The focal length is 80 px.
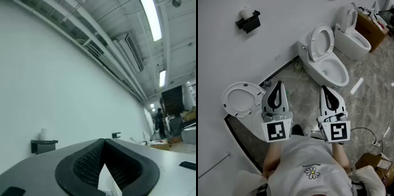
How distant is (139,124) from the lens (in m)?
2.779

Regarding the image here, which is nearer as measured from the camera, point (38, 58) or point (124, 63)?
point (38, 58)

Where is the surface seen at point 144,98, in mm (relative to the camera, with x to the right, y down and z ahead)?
(2325, 33, 3959)

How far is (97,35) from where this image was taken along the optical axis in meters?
1.349

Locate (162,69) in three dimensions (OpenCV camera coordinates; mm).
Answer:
(2267, -989, 2457)

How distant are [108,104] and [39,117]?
1.147 meters

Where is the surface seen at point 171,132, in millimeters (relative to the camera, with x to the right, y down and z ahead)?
(3223, 1518, 2907)

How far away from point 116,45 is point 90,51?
0.530m

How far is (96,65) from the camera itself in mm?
1732

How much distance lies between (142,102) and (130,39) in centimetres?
370.5

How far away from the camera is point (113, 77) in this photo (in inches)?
90.16

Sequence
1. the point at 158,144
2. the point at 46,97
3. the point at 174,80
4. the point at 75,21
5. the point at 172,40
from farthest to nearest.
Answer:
the point at 174,80
the point at 172,40
the point at 158,144
the point at 75,21
the point at 46,97

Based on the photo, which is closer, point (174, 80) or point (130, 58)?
point (130, 58)

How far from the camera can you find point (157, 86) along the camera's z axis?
3.450m

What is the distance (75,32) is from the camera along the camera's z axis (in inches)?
53.99

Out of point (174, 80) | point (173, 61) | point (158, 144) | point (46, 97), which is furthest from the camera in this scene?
point (174, 80)

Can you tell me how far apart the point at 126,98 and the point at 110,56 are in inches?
55.40

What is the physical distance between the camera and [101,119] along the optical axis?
4.026 feet

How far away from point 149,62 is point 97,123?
2.369 m

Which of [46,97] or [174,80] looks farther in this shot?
[174,80]

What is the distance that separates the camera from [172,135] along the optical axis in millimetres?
2744

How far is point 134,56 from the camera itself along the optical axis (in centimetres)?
175.3

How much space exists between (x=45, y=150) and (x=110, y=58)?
1746 millimetres
